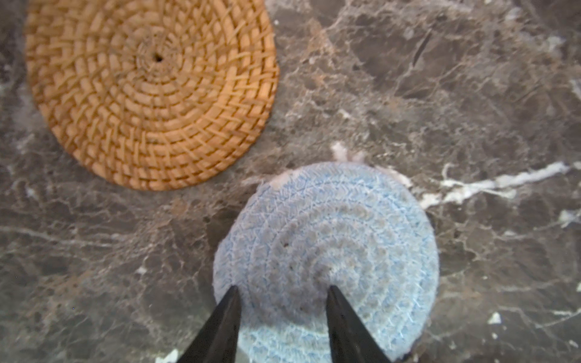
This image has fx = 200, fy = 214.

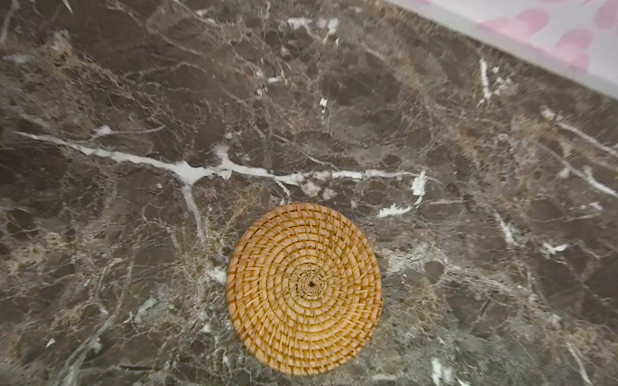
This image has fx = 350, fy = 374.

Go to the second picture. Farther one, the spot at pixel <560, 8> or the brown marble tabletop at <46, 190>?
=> spot at pixel <560, 8>
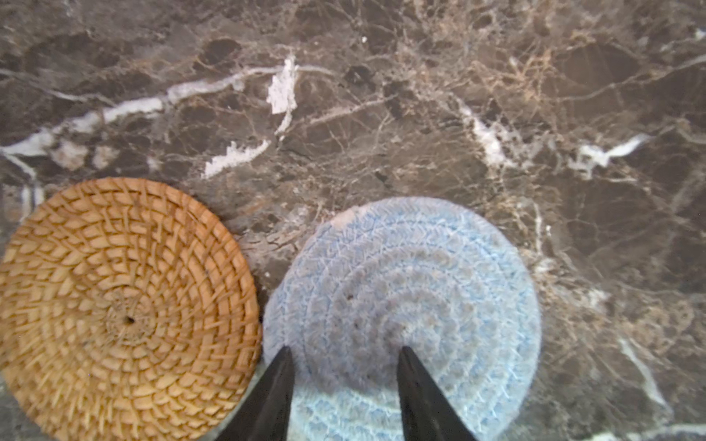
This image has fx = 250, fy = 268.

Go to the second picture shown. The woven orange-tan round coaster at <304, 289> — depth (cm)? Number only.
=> 22.7
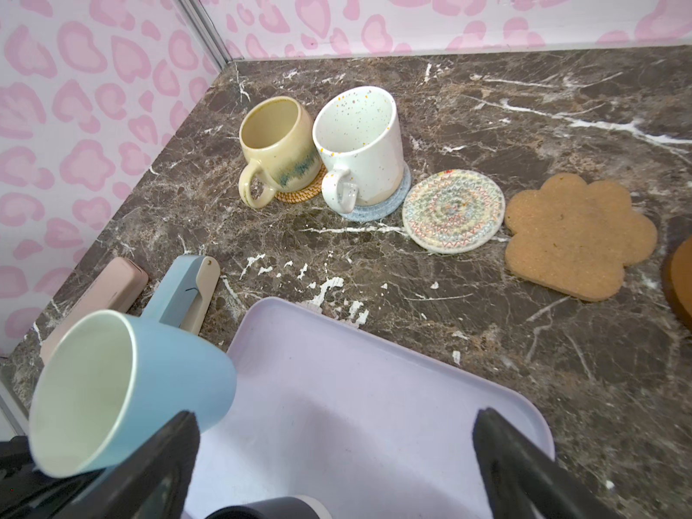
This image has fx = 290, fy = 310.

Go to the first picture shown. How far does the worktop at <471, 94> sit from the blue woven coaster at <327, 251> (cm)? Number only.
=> 10.0
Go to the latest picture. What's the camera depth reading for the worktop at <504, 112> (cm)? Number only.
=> 37.8
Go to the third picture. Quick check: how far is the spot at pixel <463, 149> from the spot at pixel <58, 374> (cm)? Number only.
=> 18.4
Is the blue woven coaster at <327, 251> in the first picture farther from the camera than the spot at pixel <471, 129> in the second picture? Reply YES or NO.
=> NO.
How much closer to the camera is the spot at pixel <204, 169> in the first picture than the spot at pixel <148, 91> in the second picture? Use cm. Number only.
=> 15.8
